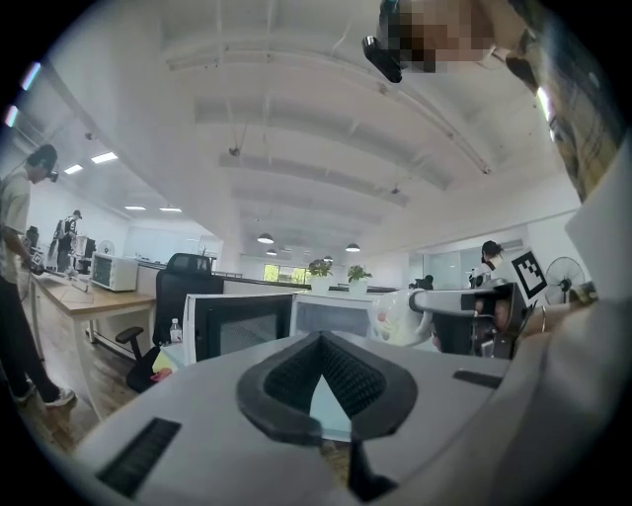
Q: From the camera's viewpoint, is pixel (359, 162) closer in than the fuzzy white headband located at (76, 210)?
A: I can't see the fuzzy white headband here.
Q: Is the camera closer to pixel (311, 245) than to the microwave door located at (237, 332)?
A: no
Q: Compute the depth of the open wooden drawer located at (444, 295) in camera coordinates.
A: The camera can't see the open wooden drawer from here.
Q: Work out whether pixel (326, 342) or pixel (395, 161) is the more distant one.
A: It would be pixel (395, 161).
